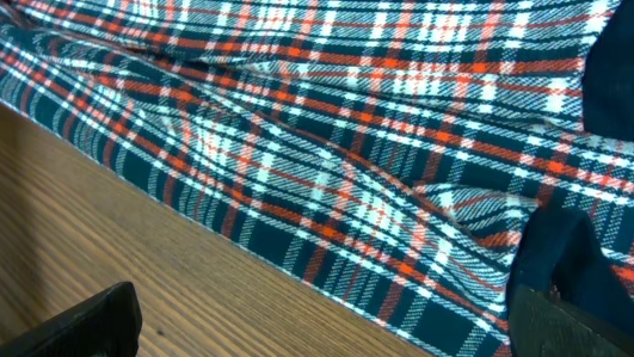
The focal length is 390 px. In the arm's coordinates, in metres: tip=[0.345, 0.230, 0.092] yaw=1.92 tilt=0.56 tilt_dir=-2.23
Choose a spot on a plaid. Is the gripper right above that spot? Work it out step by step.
Plaid: at (326, 92)
Spot straight below the gripper: (392, 246)
Offset right in the image ≈ -0.038 m
Offset up in the image ≈ 0.074 m
Image right, in the arm's axes = (cos(yaw), sin(yaw)) = (cos(1.92), sin(1.92)) = (-0.342, 0.940)
Image up, in the arm's axes = (-sin(yaw), cos(yaw)) = (-0.940, -0.342)
Move = offset right × image right + offset up × image up = -0.038 × (-0.342, 0.940) + 0.074 × (-0.940, -0.342) = (-0.057, -0.061) m
New position = tip + move = (0.345, 0.230) + (-0.057, -0.061) = (0.288, 0.169) m
Length of the move = √((-0.057)² + (-0.061)²) = 0.083 m
Lined up (within 0.02 m)? 0.083 ≥ 0.02, so no
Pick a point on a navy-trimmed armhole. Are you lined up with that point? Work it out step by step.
Navy-trimmed armhole: at (622, 116)
Spot straight below the gripper: (392, 246)
Offset right in the image ≈ 0.083 m
Offset up in the image ≈ 0.053 m
Image right, in the arm's axes = (cos(yaw), sin(yaw)) = (cos(1.92), sin(1.92)) = (-0.342, 0.940)
Image up, in the arm's axes = (-sin(yaw), cos(yaw)) = (-0.940, -0.342)
Move = offset right × image right + offset up × image up = 0.083 × (-0.342, 0.940) + 0.053 × (-0.940, -0.342) = (-0.078, 0.060) m
New position = tip + move = (0.345, 0.230) + (-0.078, 0.060) = (0.267, 0.290) m
Length of the move = √((-0.078)² + 0.060²) = 0.098 m
Lined up (within 0.02 m)? 0.098 ≥ 0.02, so no
